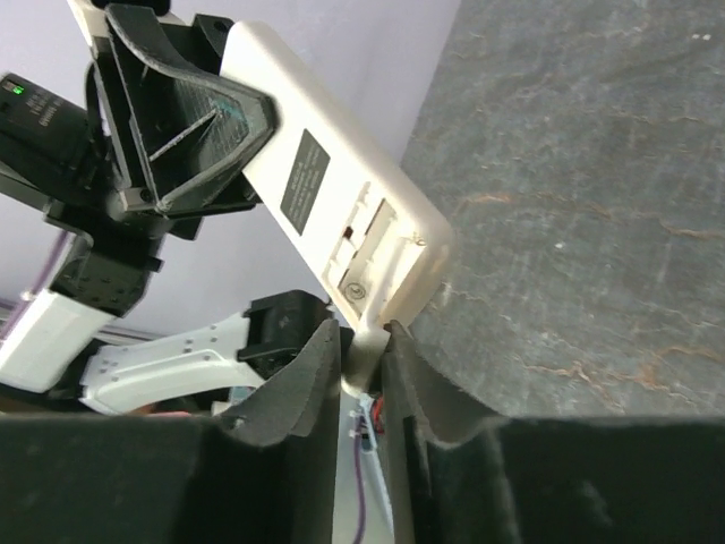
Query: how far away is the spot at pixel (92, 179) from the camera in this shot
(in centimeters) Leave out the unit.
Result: 30.0
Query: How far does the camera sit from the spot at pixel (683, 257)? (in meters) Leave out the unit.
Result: 0.228
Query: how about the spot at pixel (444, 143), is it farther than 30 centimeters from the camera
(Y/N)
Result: Y
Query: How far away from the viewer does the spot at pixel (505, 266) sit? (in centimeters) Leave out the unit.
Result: 36.4
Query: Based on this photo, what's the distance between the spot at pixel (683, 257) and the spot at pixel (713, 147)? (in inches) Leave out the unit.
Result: 2.1
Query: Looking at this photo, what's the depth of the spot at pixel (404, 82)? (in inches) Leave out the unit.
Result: 26.9
